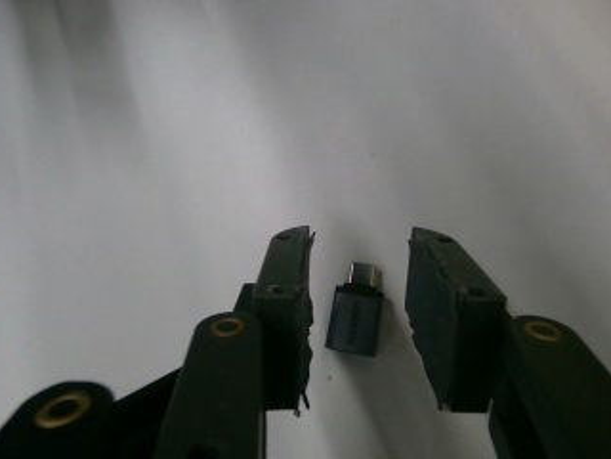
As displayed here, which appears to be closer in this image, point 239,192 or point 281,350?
point 281,350

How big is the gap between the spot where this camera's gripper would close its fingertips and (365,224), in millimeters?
25

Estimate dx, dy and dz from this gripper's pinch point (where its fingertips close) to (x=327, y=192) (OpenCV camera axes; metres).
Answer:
(-0.005, -0.019, 0.029)

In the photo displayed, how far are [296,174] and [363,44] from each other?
0.061 metres

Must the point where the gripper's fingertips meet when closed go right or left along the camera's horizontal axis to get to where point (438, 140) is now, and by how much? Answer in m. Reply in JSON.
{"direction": "right", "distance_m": 0.034}

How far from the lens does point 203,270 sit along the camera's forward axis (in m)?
0.136

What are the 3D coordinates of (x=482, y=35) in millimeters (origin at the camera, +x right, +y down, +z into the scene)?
(67, -74, 155)

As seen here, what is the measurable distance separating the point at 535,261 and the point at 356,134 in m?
0.071

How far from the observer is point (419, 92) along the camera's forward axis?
0.490 ft

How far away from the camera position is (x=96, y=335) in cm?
13.3

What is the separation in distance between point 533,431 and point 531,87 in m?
0.128

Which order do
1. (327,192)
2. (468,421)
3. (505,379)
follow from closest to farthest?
(505,379) < (468,421) < (327,192)

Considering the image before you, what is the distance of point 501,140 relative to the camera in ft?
0.457

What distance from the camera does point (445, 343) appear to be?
0.239 ft

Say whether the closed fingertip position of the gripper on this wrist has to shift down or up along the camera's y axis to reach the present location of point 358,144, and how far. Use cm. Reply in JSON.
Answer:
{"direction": "up", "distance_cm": 3.6}

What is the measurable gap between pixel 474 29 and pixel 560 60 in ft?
0.108

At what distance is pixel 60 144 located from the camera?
0.526 feet

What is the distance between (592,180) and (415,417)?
9.4 cm

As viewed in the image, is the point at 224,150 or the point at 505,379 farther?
the point at 224,150

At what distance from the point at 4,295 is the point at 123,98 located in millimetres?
82

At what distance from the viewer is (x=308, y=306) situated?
0.085m

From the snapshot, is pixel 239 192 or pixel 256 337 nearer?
pixel 256 337

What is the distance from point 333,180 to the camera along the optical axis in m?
0.142

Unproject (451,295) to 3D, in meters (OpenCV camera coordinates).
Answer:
(0.025, 0.011, 0.071)

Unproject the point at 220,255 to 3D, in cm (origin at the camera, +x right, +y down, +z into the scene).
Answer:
(-2.8, 0.9, 13.8)

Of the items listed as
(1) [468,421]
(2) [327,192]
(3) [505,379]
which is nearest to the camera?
(3) [505,379]

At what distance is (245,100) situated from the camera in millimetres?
157
